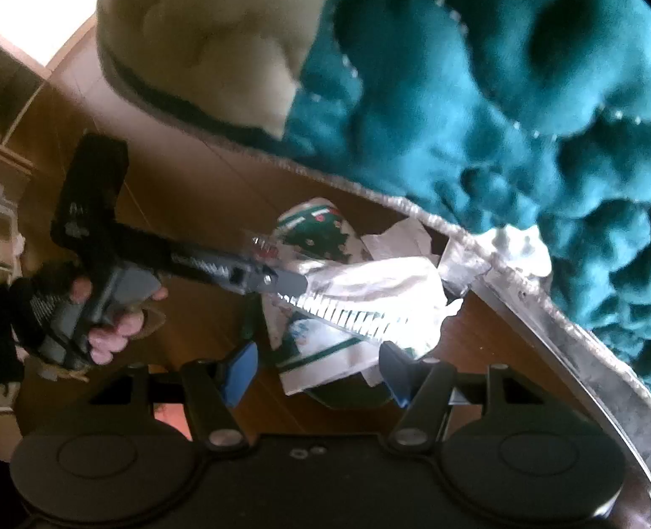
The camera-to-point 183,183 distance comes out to 0.42 m.
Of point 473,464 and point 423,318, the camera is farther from point 423,318.
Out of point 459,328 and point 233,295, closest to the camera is point 459,328.
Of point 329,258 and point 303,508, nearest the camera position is point 303,508.
